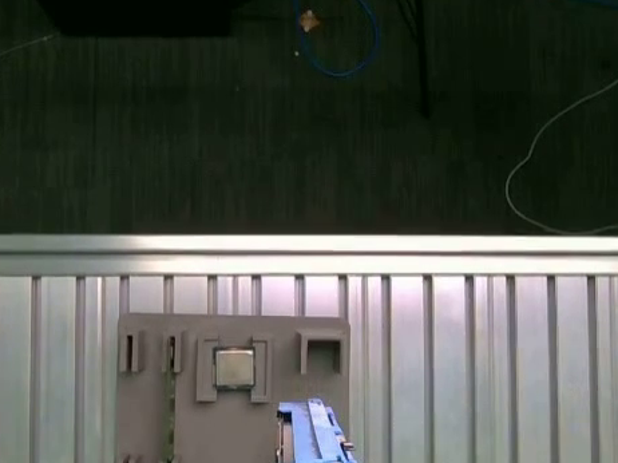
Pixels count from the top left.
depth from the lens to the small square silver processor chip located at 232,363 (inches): 18
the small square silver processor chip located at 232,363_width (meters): 0.03
